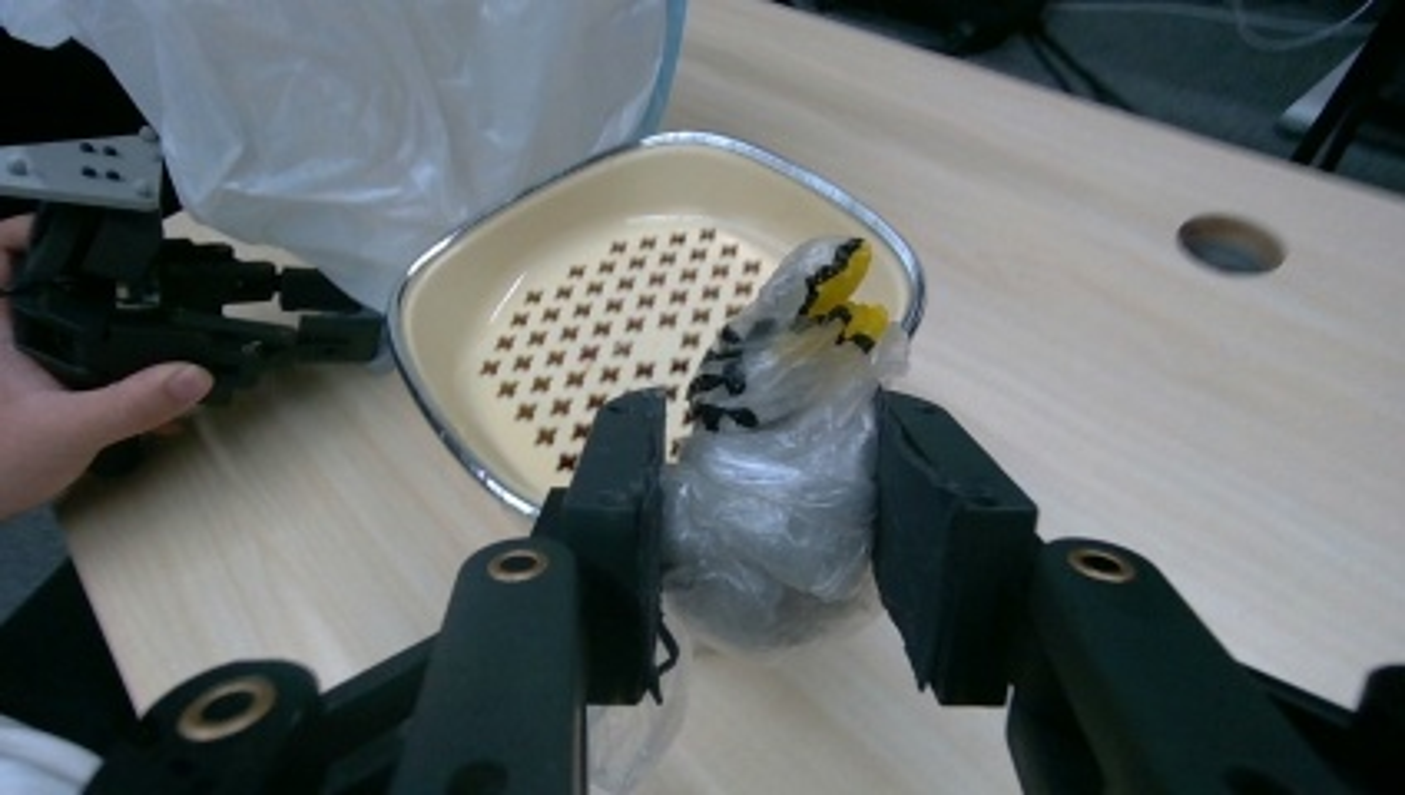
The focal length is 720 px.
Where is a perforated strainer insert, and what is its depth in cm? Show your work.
Location: (564, 309)
Opposite edges: (429, 414), (843, 198)
Span in the image = sqrt((843 - 429)^2 + (414 - 198)^2) = 467 px
True span ≈ 14.7 cm
Depth = focal length * true span / span in the image = 720 * 14.7 / 467 = 22.7 cm
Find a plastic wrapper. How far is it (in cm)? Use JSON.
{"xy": [767, 481], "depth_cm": 9.5}
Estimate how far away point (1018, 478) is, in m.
0.307
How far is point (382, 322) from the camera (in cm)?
36.9
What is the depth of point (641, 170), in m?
0.264
